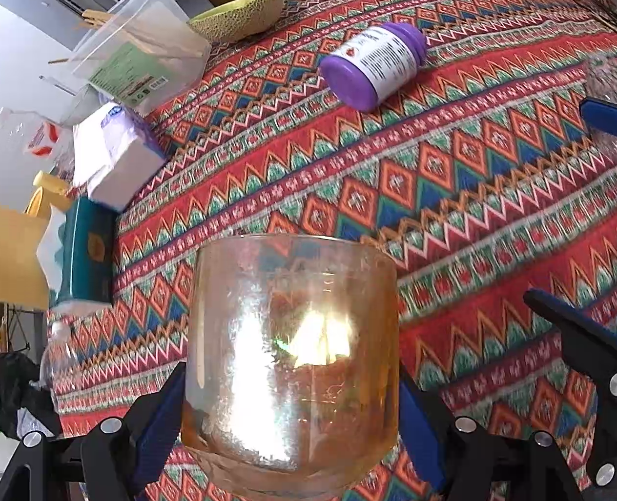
Input: how about the point at column 483, row 324, is it farther than 7.7 centimeters from the camera
(Y/N)
Output: Y
Input: So how far away from us is the point at column 228, row 242 in this picture? Use a full sentence.
Output: Looking through the camera, the point at column 228, row 242 is about 8.5 centimeters away.
Input: Distance of the point at column 57, row 420 from camera < 50 centimeters? (Y/N)
Output: N
Input: Okay, how far behind the point at column 81, row 406 does the point at column 93, row 99 sit? Use a full sentence.
Output: The range offset of the point at column 93, row 99 beyond the point at column 81, row 406 is 5.0 centimeters.
Input: What's the distance from my viewpoint to the point at column 234, row 394? Use a full sentence.
Output: Along the camera's viewing axis, the point at column 234, row 394 is 7.2 centimeters out.
Input: the depth at the point at column 148, row 390? Use a full sentence.
Output: The point at column 148, row 390 appears at a camera distance of 25.8 centimeters.
Input: How much distance lies between the point at column 81, row 406 and the point at column 148, row 390, point to point? Use a full sentence.
Output: The estimated distance from the point at column 148, row 390 to the point at column 81, row 406 is 17.1 centimeters.
